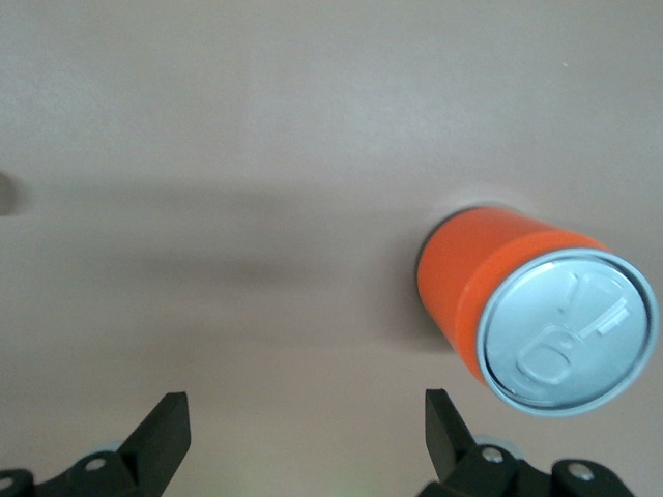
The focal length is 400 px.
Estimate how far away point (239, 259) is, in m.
0.542
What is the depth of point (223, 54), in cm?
47.8
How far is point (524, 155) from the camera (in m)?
0.516
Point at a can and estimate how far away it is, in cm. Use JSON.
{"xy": [544, 313], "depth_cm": 35.5}
